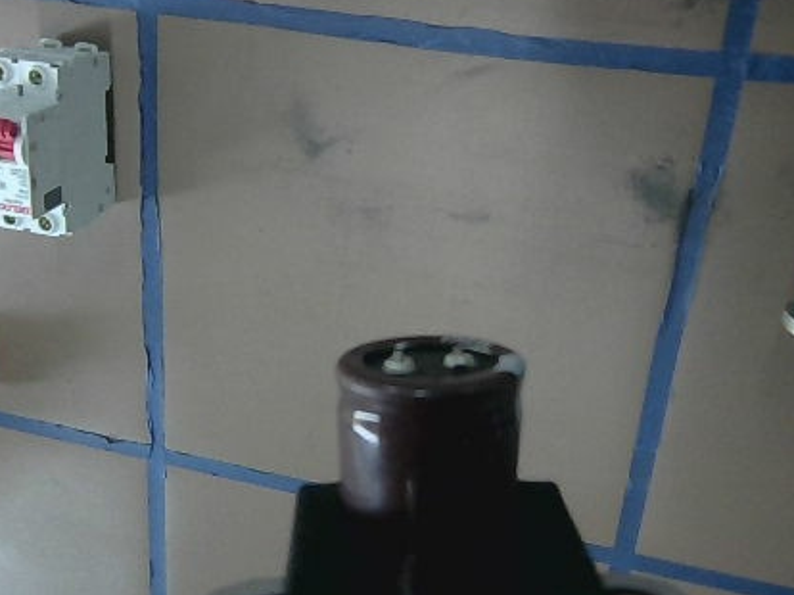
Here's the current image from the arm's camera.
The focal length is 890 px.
Judging by the wrist camera, the tool tip reaches alignment with the breaker @ (29,139) by moving up.
The TCP, moving up or down in the tool frame to center on the capacitor @ (428,428), needs to go three centimetres up.
To line the gripper up with the breaker @ (29,139), it needs to move fourteen centimetres left.
The forward offset of the breaker @ (29,139) from the gripper's fingertips along the gripper's pointing direction is twenty centimetres.
